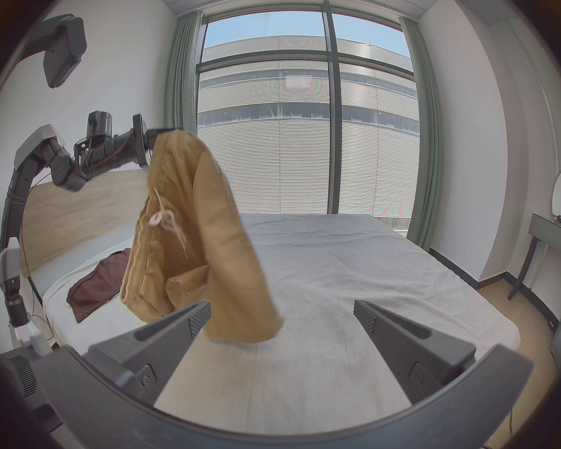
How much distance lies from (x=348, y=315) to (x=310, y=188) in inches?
50.90

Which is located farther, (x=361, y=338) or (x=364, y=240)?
(x=364, y=240)

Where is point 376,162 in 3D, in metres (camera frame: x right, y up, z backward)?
(0.929, 0.597, -1.308)

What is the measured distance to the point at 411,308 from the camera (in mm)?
351

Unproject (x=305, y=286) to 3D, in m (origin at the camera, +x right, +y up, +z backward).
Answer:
(0.083, -0.209, -0.506)

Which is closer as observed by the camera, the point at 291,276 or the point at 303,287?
the point at 303,287

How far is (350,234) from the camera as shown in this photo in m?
0.944

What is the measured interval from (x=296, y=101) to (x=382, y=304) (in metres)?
1.682

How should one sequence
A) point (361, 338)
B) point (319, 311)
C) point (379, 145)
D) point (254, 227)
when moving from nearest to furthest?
point (361, 338) < point (319, 311) < point (254, 227) < point (379, 145)

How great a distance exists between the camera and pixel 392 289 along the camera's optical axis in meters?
0.448

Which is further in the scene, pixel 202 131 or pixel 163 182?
pixel 202 131

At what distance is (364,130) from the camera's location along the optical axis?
1.236 meters

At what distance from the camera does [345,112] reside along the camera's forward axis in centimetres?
120.3

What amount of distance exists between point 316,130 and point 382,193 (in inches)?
35.46

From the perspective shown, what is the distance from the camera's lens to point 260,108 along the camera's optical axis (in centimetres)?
129.6

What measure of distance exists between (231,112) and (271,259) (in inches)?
57.67

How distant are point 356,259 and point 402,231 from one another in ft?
4.265

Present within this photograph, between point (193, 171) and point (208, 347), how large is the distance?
385mm

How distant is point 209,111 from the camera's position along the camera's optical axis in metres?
1.295

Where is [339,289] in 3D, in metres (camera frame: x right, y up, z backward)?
(0.195, -0.217, -0.481)

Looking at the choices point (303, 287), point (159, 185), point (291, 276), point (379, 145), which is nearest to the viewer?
point (159, 185)

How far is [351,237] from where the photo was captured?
90.5cm

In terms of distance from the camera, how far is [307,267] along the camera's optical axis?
0.619 m
